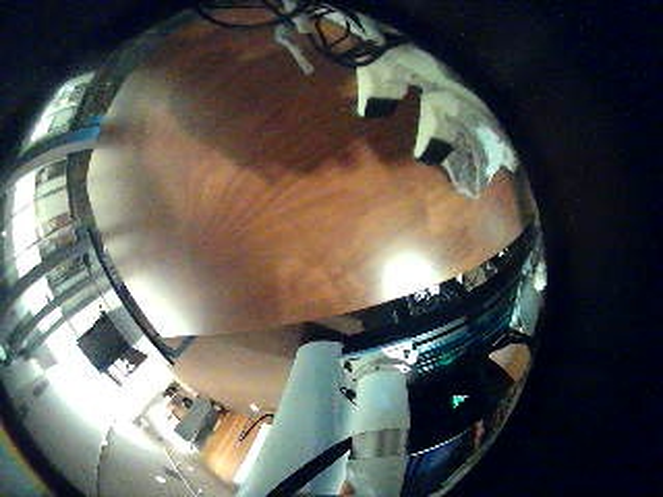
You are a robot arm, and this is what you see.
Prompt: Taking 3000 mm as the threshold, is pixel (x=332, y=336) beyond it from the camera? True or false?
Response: false

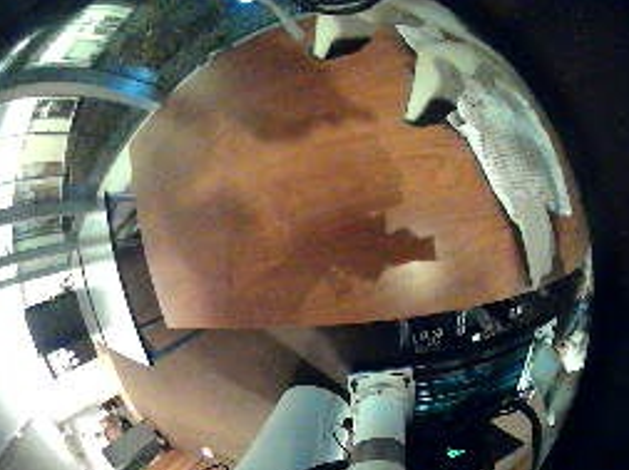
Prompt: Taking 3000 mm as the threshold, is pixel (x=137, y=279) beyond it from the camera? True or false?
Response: false

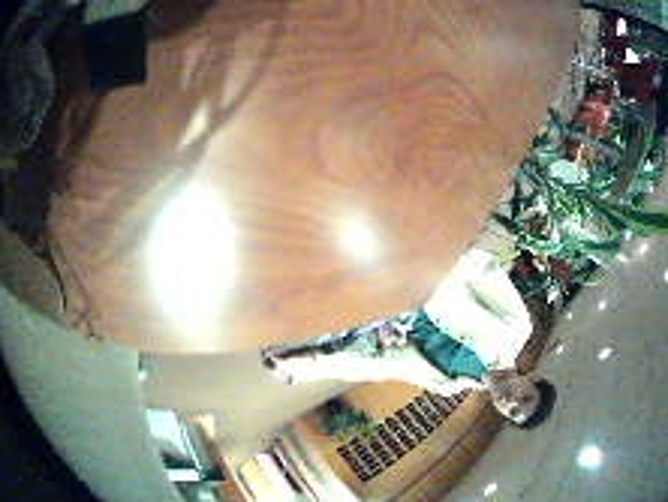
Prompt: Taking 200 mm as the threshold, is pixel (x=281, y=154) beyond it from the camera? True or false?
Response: false

